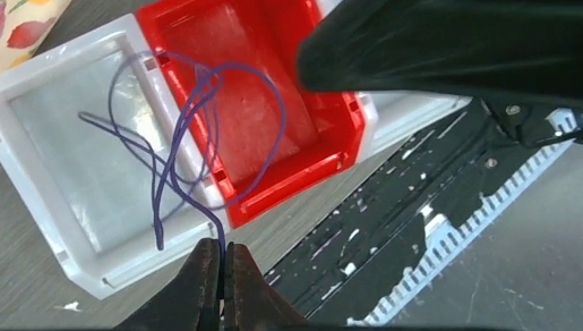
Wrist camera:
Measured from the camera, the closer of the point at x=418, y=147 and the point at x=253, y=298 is the point at x=253, y=298.
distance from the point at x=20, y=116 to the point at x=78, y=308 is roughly 168 mm
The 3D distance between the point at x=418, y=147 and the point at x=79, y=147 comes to 311 mm.
